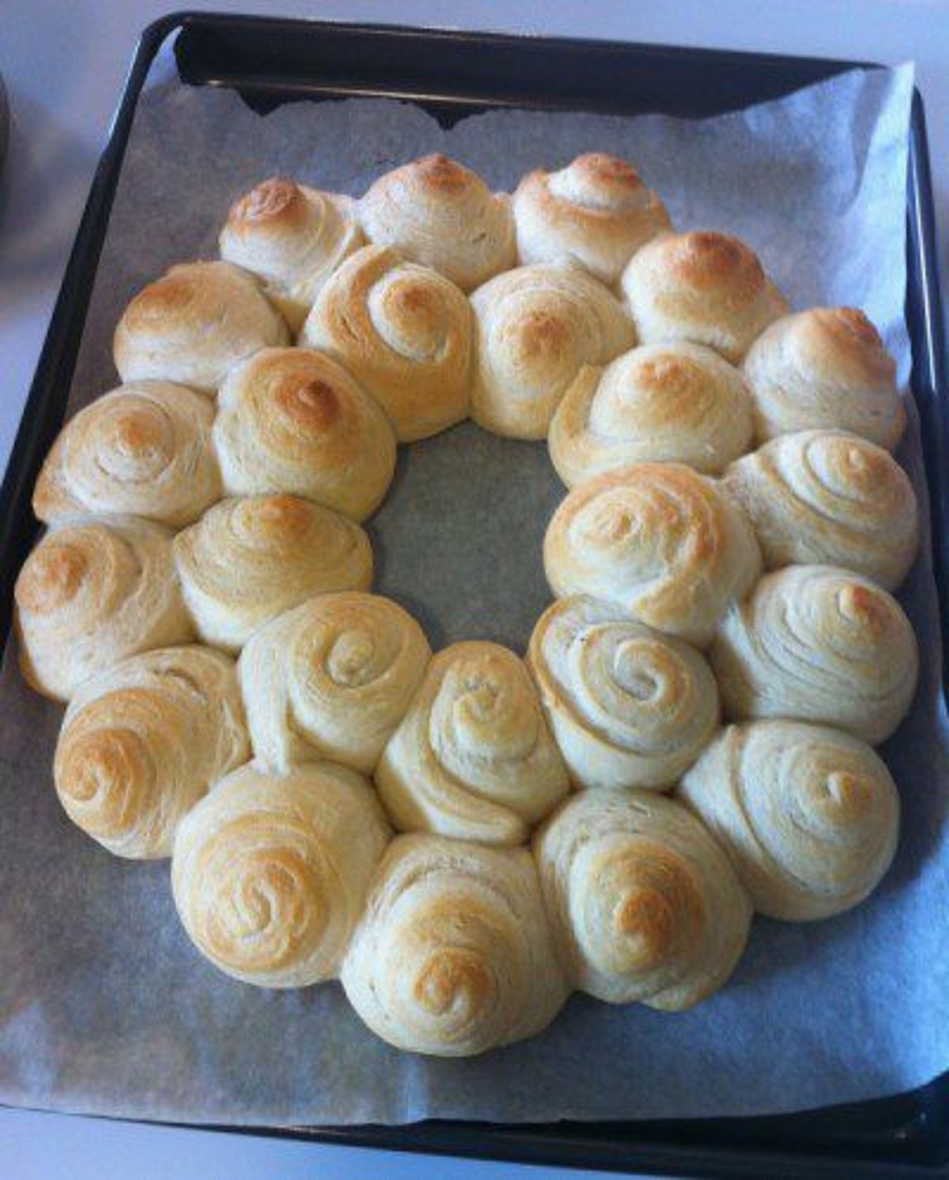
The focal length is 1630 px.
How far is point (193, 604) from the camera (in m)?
0.627
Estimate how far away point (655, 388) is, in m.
0.642
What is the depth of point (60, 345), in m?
0.711
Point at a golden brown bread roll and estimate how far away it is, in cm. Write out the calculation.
Pixel: (454, 950)
Edges: (437, 836), (468, 1055)
Size in pixels = sqrt((468 - 437)^2 + (1055 - 836)^2) = 221 px
Actual size: about 7.6 cm
Depth = focal length * actual size / size in pixels = 1630 * 7.6 / 221 = 56.1 cm
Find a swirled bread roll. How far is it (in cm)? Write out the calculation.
Pixel: (278, 872)
Edges: (226, 972), (333, 765)
Size in pixels = sqrt((333 - 226)^2 + (972 - 765)^2) = 233 px
Actual size: about 8.1 cm
Depth = focal length * actual size / size in pixels = 1630 * 8.1 / 233 = 56.7 cm
